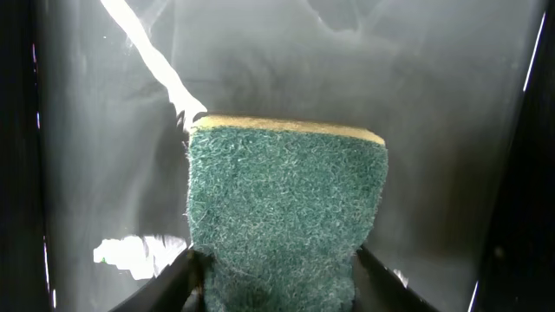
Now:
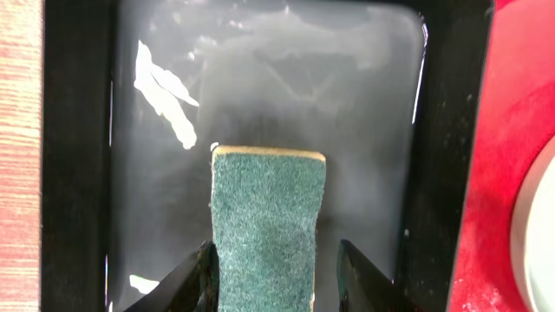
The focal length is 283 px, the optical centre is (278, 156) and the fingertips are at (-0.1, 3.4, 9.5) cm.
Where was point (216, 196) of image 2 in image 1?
[195, 200]
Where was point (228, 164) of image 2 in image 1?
[215, 146]
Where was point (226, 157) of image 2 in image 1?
[212, 134]
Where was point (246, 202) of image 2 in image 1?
[247, 211]
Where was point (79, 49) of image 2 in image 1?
out of view
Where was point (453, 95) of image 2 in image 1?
out of view
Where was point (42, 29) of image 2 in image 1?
out of view
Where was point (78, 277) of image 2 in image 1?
out of view
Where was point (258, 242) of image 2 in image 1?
[266, 279]
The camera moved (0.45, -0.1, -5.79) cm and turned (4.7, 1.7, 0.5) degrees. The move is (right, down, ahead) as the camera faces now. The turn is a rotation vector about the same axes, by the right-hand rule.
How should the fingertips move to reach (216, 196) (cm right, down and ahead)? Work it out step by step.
Match in image 1: (195, 200)
Lens distortion: small
Corrected for the turn = (195, 200) rotated by (-4.7, -1.7, -0.5) degrees = (185, 225)
Disparity in x = 185 − 216 = -31 px
Pixels from centre = 185 − 278 = -93 px
Depth = (focal length × move right − pixels from centre × move ahead) ÷ disparity = (283 × 0.45 − (-93) × (-5.79)) ÷ (-31) = (127.35 − 538.47) ÷ (-31) = -411.12 ÷ (-31) = 13.3 cm
Right of the camera = (x − centre x) × depth ÷ focal length = (216 − 278) × 13.3 ÷ 283 = -2.9 cm
Down from the camera = (y − centre y) × depth ÷ focal length = (196 − 156) × 13.3 ÷ 283 = 1.9 cm
From the fingertips = (right, down, depth) − fingertips = (-2.9, 1.9, 13.3) − (-0.1, 3.4, 9.5) = (-2.8, -1.5, 3.8) cm
If I closed now, would that point be between the fingertips? no
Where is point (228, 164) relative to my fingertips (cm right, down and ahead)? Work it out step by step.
Match in image 1: (215, 146)
Lens distortion: small
Corrected for the turn = (215, 146) rotated by (-4.7, -1.7, -0.5) degrees = (206, 170)
Disparity in x = 206 − 228 = -22 px
Pixels from centre = 206 − 278 = -72 px
Depth = (focal length × move right − pixels from centre × move ahead) ÷ disparity = (283 × 0.45 − (-72) × (-5.79)) ÷ (-22) = (127.35 − 416.88) ÷ (-22) = -289.53 ÷ (-22) = 13.2 cm
Right of the camera = (x − centre x) × depth ÷ focal length = (228 − 278) × 13.2 ÷ 283 = -2.3 cm
Down from the camera = (y − centre y) × depth ÷ focal length = (164 − 156) × 13.2 ÷ 283 = 0.4 cm
From the fingertips = (right, down, depth) − fingertips = (-2.3, 0.4, 13.2) − (-0.1, 3.4, 9.5) = (-2.2, -3.0, 3.7) cm
If I closed now, would that point be between the fingertips? no
